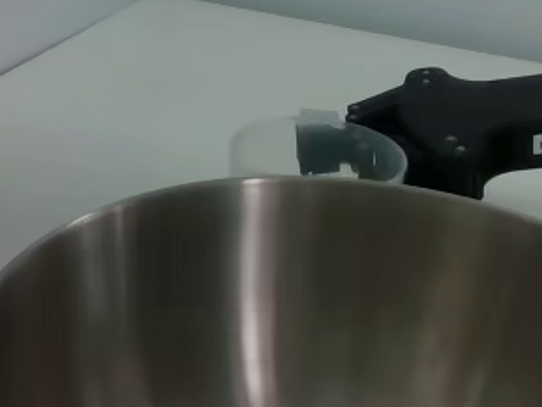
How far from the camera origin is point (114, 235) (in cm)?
33.2

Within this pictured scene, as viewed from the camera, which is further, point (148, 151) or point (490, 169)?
point (148, 151)

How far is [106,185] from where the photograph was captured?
0.551m

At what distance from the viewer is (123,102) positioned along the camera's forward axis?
651mm

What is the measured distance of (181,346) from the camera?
1.160ft

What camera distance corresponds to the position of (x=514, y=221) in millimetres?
356

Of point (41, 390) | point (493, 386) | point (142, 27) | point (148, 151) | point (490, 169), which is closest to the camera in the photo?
point (41, 390)

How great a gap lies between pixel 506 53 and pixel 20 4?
1.195ft

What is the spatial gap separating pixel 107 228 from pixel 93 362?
0.134 feet

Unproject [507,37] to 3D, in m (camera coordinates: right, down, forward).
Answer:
(0.175, -0.124, 0.809)

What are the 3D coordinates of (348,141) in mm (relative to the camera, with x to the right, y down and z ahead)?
(33, -27, 464)

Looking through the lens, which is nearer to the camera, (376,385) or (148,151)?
(376,385)

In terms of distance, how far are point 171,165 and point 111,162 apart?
0.107ft

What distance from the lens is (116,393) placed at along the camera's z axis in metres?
0.335

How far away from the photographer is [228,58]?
0.739 metres

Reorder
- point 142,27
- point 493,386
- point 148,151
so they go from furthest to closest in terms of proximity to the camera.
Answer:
point 142,27
point 148,151
point 493,386

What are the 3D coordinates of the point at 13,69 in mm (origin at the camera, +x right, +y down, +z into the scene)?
(-167, -87, 681)

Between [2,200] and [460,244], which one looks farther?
[2,200]

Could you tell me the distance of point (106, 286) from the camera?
0.331m

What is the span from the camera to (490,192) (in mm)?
587

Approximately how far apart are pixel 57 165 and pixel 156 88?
0.432ft

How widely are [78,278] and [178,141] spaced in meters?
0.295
